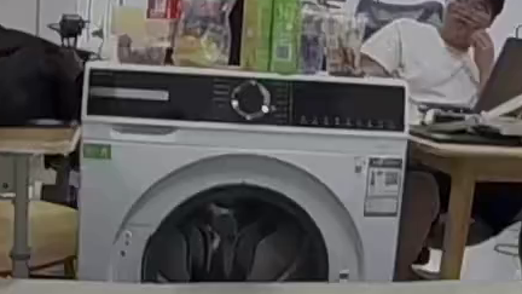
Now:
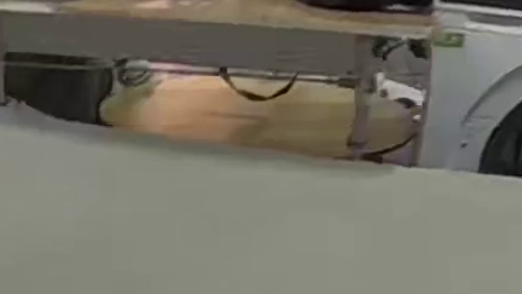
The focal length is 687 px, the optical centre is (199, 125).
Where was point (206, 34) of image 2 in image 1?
out of view
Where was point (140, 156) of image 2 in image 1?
out of view
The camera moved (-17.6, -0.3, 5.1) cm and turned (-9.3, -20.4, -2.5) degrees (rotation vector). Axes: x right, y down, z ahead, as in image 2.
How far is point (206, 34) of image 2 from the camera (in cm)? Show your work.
In image 1: out of view, so can't triangulate
Depth ≈ 114.5 cm
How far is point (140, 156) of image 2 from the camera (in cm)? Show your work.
In image 1: out of view, so can't triangulate
Depth ≈ 87.5 cm
